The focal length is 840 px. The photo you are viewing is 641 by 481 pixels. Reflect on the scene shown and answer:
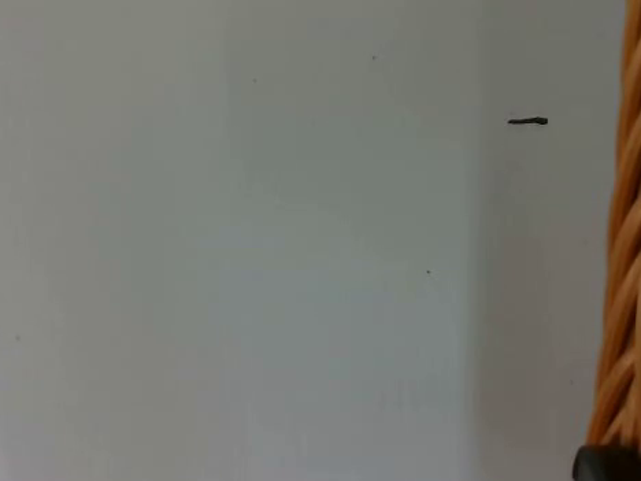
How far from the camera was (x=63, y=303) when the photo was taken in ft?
0.748

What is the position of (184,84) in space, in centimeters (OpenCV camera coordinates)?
(-3.6, -4.2, 22.8)

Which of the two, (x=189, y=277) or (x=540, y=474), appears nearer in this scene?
(x=189, y=277)

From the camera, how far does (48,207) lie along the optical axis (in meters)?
0.222

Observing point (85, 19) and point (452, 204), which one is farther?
point (452, 204)

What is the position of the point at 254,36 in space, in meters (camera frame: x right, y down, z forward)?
(-0.018, -0.055, 0.232)

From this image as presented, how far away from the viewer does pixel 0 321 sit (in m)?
0.224

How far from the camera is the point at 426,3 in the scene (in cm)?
24.7

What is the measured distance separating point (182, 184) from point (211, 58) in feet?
0.114

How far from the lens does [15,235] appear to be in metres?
0.221

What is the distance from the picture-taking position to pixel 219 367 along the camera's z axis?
24.7 cm

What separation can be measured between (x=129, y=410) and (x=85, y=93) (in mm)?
89

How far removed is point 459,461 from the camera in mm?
286

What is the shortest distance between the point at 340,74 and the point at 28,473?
142 mm

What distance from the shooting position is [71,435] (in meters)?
0.236

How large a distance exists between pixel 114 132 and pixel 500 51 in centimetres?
11.7

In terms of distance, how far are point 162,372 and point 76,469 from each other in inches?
1.43

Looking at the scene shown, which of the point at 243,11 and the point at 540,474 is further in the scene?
the point at 540,474

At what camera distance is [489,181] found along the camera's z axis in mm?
265

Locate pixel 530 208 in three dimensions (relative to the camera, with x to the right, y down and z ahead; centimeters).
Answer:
(6.8, -1.0, 27.3)

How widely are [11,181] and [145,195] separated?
0.110 feet
